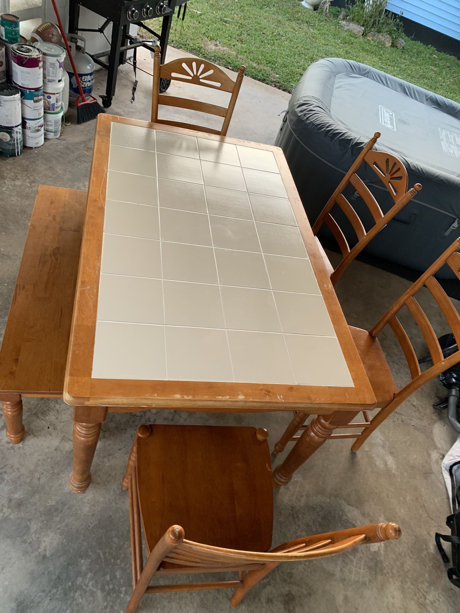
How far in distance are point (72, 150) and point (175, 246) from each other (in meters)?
2.11

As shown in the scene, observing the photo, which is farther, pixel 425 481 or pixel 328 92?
pixel 328 92

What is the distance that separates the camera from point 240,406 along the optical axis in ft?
3.55

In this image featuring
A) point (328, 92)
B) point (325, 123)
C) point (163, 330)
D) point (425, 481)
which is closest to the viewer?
point (163, 330)

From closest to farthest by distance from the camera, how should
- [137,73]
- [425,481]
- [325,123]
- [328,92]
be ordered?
[425,481] → [325,123] → [328,92] → [137,73]

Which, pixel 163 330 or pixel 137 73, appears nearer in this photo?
pixel 163 330

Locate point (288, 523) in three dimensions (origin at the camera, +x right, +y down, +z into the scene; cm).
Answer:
(23, 87, 168)

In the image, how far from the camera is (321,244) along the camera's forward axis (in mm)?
3090

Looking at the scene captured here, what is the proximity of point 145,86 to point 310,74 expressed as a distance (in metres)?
1.58

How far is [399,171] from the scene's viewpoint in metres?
1.87

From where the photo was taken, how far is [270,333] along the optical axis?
1239 mm

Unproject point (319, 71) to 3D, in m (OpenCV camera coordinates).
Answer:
(0.75, -1.97, 3.53)

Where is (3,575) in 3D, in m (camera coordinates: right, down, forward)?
(-0.72, 0.85, 1.34)

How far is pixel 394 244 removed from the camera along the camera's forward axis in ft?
9.68

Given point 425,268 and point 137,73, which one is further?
point 137,73

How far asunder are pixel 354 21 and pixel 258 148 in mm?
7130

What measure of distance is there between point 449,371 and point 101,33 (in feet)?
12.3

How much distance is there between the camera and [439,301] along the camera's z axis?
1.55 m

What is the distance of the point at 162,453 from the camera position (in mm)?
1268

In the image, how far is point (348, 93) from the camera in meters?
3.66

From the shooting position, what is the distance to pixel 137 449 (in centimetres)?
127

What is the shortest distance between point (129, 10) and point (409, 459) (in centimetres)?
339

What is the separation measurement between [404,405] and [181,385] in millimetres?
1628
